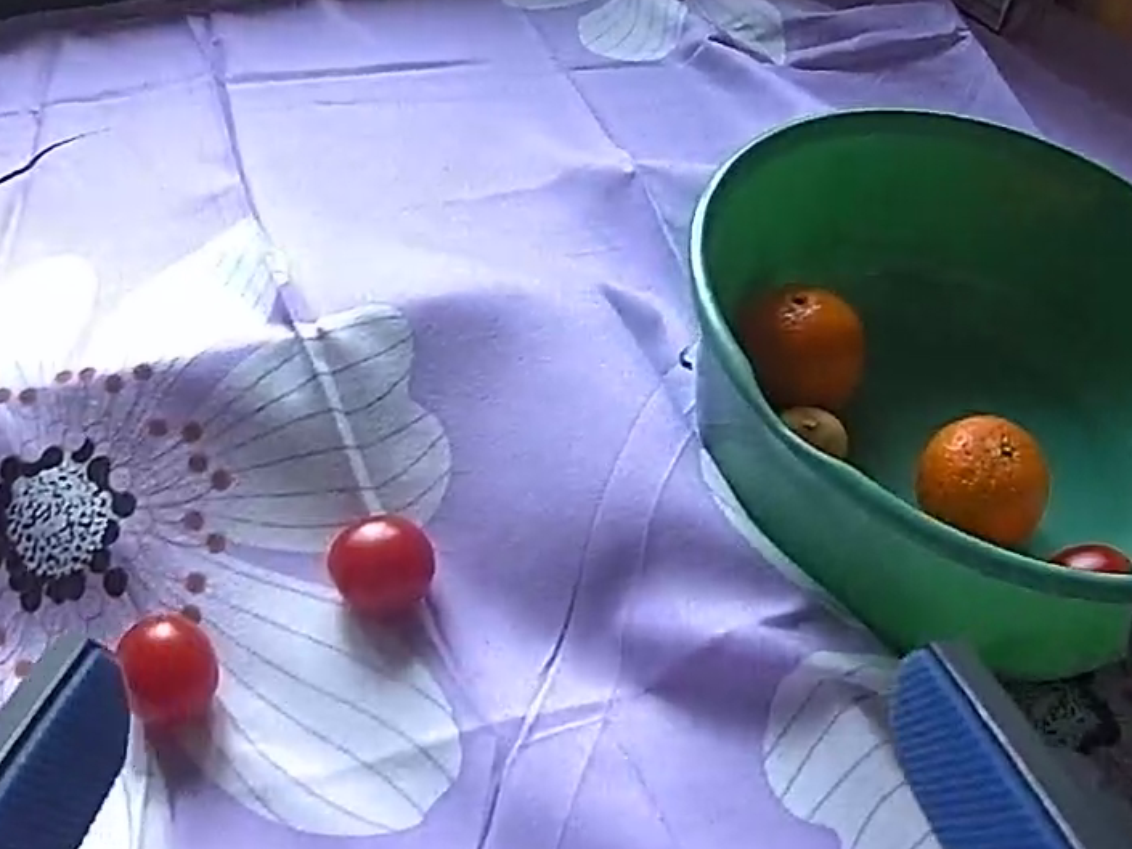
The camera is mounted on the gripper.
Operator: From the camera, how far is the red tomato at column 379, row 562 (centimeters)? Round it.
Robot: 26 cm
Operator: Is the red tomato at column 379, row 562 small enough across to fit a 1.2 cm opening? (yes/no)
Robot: no
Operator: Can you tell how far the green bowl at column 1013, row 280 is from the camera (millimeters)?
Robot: 346 mm
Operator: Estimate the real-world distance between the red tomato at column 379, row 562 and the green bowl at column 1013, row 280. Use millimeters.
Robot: 259 mm
